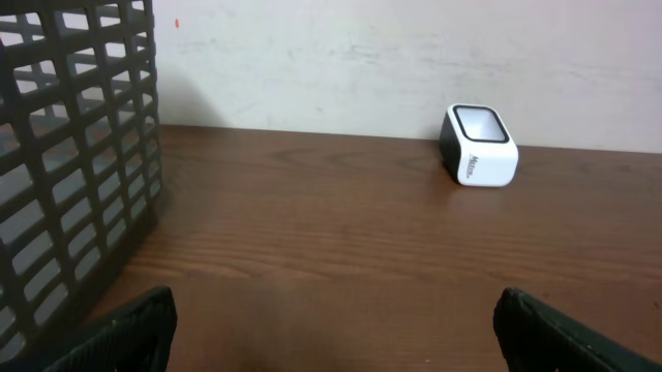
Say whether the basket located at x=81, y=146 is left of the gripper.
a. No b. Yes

b

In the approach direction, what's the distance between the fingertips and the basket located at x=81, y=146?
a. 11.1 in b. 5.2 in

b

